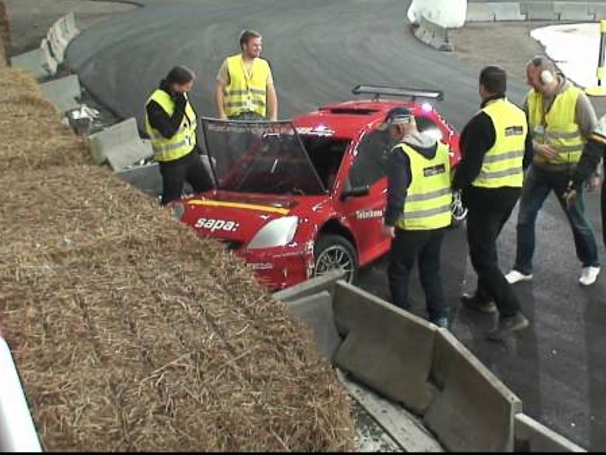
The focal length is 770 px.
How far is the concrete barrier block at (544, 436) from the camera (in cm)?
446.1
